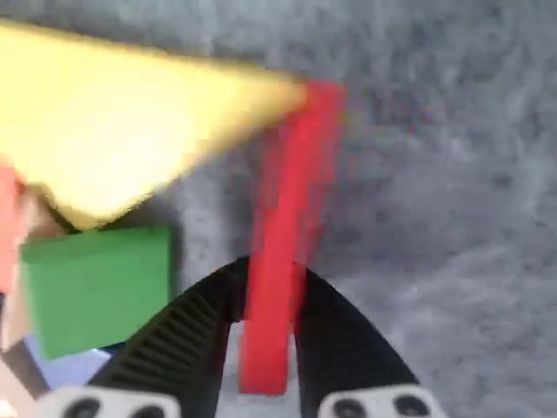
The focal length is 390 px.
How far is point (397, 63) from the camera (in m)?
0.090
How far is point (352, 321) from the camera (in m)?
0.098
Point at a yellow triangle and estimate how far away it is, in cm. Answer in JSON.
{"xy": [105, 121], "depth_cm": 8.8}
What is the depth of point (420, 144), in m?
0.099
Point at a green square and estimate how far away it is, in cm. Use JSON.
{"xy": [96, 285], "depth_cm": 10.2}
